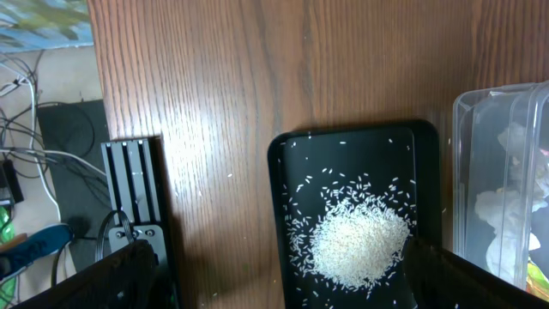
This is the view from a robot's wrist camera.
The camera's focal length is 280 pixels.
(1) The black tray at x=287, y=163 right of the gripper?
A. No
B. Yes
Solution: B
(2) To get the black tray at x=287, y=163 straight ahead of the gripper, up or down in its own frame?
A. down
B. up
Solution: A
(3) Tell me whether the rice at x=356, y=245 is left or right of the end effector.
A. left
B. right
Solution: B
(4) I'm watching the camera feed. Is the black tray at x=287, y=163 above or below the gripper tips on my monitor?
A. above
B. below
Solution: A
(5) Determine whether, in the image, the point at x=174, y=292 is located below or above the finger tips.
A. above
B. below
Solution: B
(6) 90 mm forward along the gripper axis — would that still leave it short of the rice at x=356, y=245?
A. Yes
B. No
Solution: A
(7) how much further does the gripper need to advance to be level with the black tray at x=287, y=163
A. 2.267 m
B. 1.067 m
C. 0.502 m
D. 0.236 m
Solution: D
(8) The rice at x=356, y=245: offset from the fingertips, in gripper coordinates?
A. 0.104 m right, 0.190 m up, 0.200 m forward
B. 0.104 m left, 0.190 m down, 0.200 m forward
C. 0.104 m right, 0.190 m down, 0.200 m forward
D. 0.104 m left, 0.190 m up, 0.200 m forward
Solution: C
